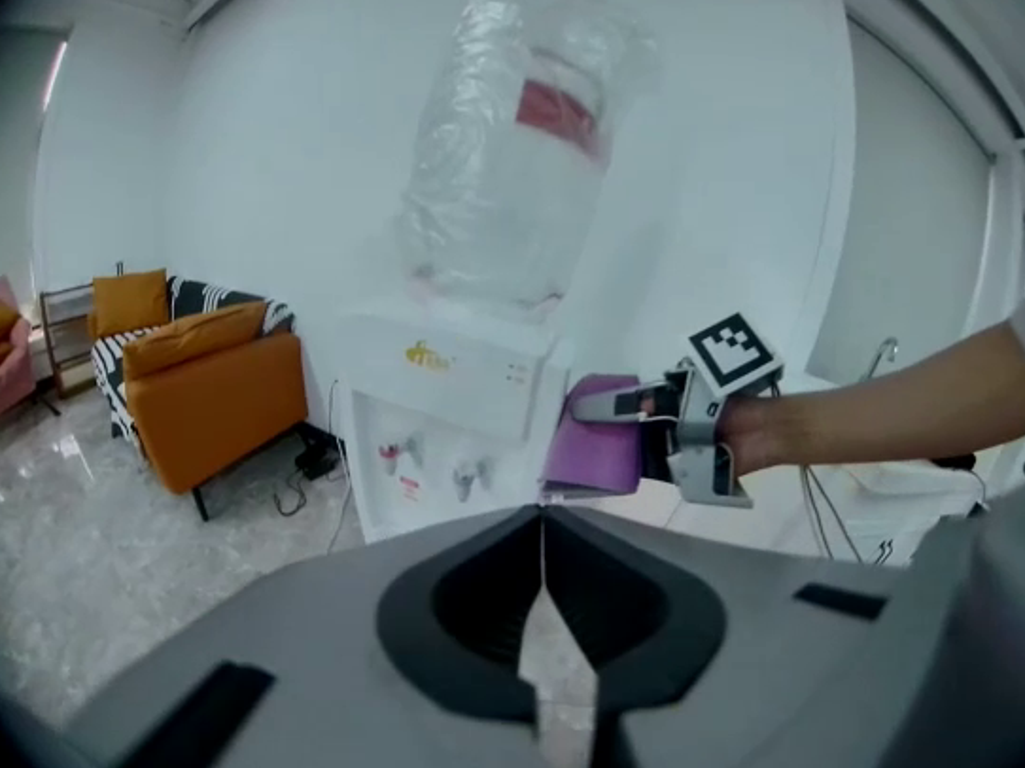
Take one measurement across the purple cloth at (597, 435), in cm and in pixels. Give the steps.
True size ≈ 8.5 cm
Edge pixels: (555, 435), (638, 435)
Size in the image = 638 - 555 = 83 px
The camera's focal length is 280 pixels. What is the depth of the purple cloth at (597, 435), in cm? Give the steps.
Distance = focal length · true size / size in the image = 280 · 8.5 / 83 = 28.7 cm
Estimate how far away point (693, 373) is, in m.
0.22
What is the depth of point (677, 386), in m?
0.24
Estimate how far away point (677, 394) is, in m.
0.24
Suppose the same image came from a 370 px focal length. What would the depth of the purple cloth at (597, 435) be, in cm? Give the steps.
Distance = focal length · true size / size in the image = 370 · 8.5 / 83 = 37.9 cm
